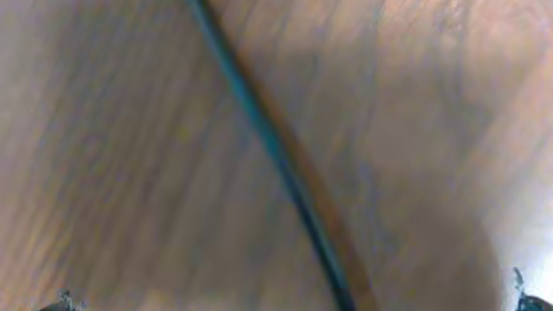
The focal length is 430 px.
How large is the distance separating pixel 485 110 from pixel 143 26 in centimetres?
8.7

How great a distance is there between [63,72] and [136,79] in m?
0.022

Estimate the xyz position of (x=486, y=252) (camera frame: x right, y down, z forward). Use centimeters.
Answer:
(4.9, 2.3, 9.9)

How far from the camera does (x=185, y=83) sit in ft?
0.372

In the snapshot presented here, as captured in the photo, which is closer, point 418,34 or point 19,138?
point 418,34

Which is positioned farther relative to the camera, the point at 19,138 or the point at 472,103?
the point at 19,138

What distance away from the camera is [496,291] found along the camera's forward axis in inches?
3.89

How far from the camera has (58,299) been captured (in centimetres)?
12.0

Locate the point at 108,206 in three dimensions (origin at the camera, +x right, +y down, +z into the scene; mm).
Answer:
(-45, 14, 117)

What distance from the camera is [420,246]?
102 mm

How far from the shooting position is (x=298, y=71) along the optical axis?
0.108m

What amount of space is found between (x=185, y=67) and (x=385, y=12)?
0.051 metres

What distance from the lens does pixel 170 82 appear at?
11.4 centimetres

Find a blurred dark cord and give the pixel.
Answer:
(287, 174)

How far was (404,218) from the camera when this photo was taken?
103mm

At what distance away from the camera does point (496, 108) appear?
9.9 cm

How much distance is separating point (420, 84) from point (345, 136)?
0.069ft
